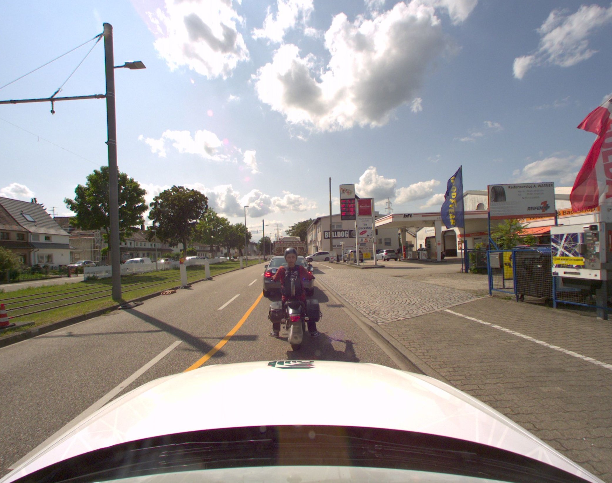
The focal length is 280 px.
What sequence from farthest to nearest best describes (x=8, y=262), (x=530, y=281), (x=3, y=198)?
(x=3, y=198) → (x=8, y=262) → (x=530, y=281)

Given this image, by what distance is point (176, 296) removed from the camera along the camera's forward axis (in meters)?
11.2

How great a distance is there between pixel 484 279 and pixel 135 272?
2775cm

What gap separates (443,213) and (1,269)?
33990 mm

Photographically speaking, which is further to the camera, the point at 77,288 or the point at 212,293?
the point at 77,288

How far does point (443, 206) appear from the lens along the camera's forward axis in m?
17.1

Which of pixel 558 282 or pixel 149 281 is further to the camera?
pixel 149 281

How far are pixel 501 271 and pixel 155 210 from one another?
132ft

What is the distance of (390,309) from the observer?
7305 millimetres

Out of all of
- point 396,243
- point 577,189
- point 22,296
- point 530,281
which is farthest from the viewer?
point 396,243

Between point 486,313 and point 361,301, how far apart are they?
319 centimetres

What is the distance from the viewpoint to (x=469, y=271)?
16.8 m

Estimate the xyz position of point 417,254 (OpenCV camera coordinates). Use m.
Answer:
(13.28, 1.57, 35.23)

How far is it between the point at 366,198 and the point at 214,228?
40085mm

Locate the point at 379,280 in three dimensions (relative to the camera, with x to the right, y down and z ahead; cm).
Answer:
(348, 187, 1385)

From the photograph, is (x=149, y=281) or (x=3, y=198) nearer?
(x=149, y=281)

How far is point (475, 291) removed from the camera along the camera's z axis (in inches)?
363

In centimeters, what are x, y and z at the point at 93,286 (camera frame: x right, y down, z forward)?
(-1320, 273, 1664)

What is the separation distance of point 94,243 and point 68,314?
48983 millimetres

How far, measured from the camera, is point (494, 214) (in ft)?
28.4

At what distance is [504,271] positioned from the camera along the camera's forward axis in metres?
8.56

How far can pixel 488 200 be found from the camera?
8653 mm

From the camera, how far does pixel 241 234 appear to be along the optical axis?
76.8 metres
